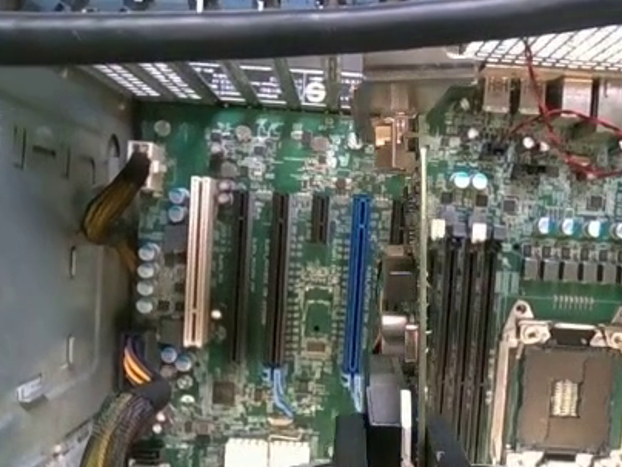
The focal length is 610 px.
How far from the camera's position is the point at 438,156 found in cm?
31.6

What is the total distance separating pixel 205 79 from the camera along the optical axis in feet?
0.891

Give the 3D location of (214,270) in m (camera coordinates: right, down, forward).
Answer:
(-0.050, 0.020, 0.321)

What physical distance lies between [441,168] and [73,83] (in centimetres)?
17.8

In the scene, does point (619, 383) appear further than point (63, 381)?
Yes

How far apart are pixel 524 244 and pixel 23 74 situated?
240mm

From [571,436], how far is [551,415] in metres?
0.016

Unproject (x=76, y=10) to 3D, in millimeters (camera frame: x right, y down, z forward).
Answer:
(-78, -74, 210)

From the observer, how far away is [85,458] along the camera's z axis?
242 millimetres

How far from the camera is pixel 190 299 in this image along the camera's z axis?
309mm

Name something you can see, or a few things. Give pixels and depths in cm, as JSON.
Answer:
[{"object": "motherboard", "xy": [316, 307], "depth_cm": 31.9}]

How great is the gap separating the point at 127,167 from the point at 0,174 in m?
0.061

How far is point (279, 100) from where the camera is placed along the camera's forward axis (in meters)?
0.305

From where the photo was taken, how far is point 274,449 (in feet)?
1.038

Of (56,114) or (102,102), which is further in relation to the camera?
(102,102)

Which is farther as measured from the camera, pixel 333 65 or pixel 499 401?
pixel 499 401

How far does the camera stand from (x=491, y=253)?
1.012ft

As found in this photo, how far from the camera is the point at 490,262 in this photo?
31.0 cm
